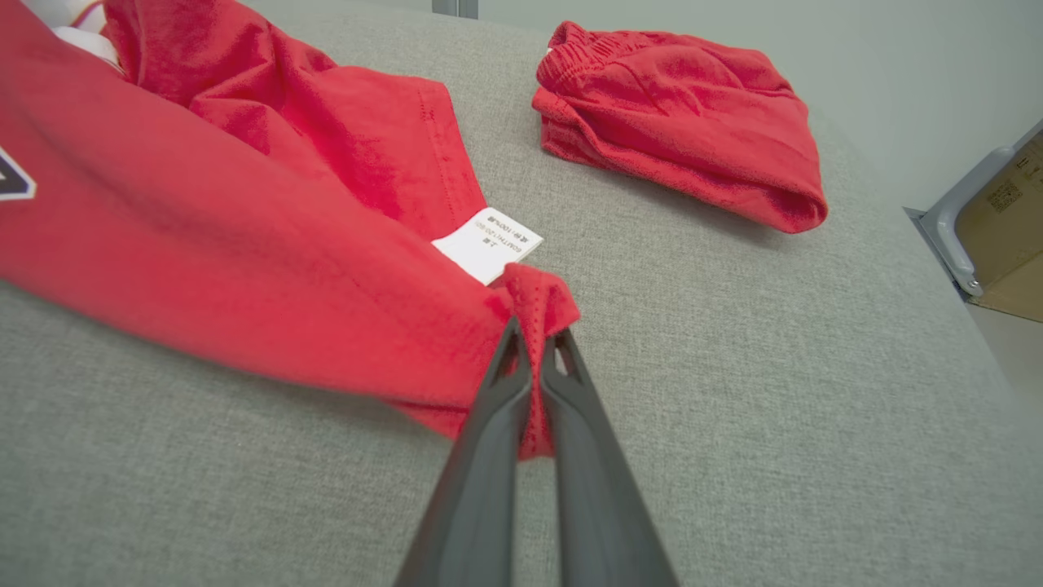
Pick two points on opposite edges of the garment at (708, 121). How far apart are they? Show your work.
True span ≈ 14.2 cm
Edge pixels: (539, 65), (817, 157)
Apparent span = √((817 - 539)² + (157 - 65)²) = 293 px
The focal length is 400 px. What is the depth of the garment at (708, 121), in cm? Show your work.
Depth = focal length · true span / apparent span = 400 · 14.2 / 293 = 19.4 cm
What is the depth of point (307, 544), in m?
0.115
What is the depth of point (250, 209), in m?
0.143
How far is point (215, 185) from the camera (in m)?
0.146
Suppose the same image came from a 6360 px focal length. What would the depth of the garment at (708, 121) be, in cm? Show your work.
Depth = focal length · true span / apparent span = 6360 · 14.2 / 293 = 308.2 cm
